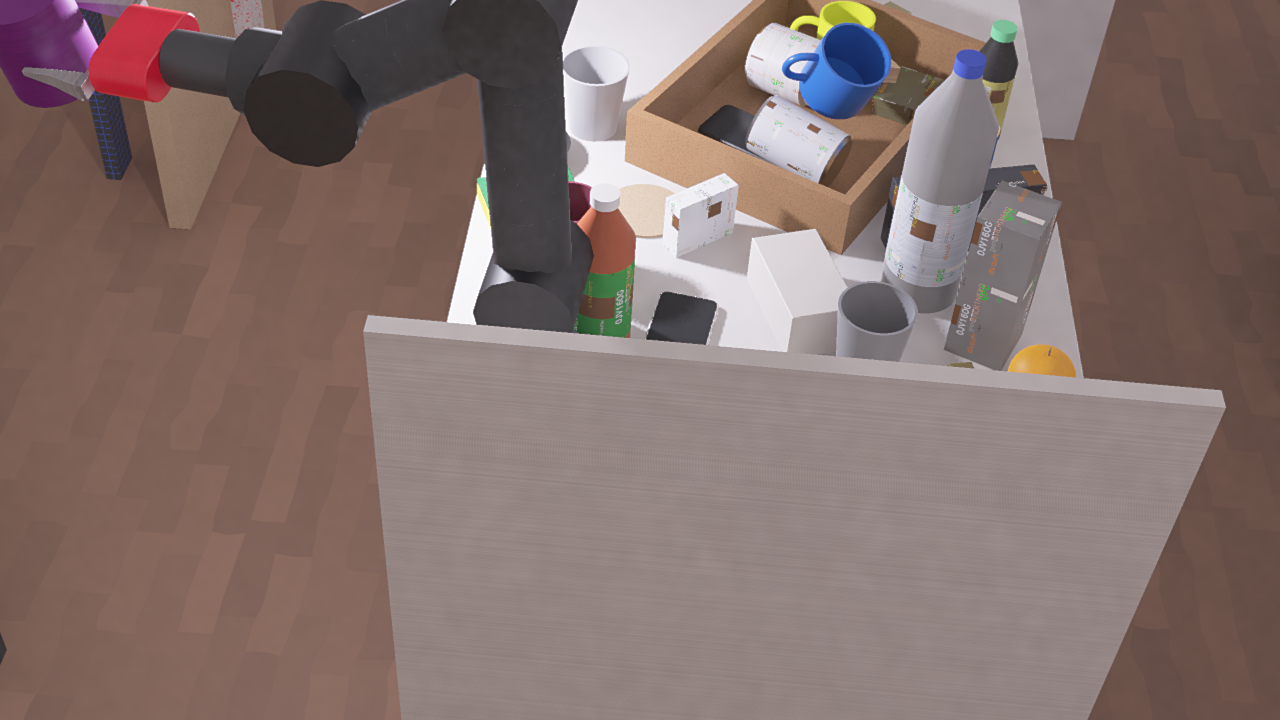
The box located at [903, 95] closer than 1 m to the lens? No
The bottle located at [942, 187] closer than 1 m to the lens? No
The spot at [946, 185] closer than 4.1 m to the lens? Yes
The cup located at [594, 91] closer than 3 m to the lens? Yes
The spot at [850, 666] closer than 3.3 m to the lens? Yes
